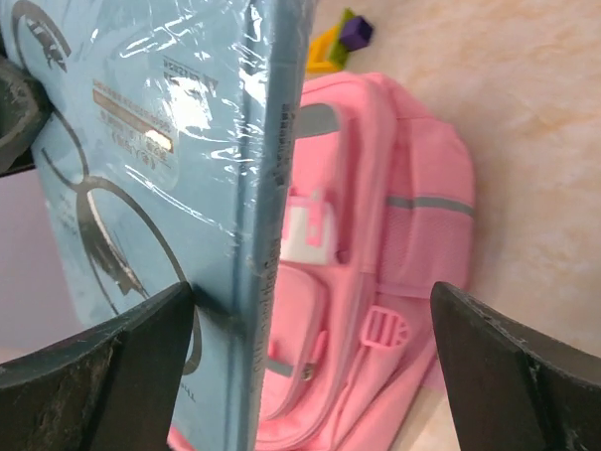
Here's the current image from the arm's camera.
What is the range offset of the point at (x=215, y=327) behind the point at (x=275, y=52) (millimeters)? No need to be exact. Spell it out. fifty-three millimetres
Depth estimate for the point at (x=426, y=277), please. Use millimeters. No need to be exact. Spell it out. three hundred fifty-seven millimetres
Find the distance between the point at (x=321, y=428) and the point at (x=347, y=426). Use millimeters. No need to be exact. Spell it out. twenty-five millimetres
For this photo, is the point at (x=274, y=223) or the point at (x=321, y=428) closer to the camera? the point at (x=274, y=223)
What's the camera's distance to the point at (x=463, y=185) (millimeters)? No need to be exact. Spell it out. three hundred seventy-nine millimetres
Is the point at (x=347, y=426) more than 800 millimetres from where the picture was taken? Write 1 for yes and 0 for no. 0
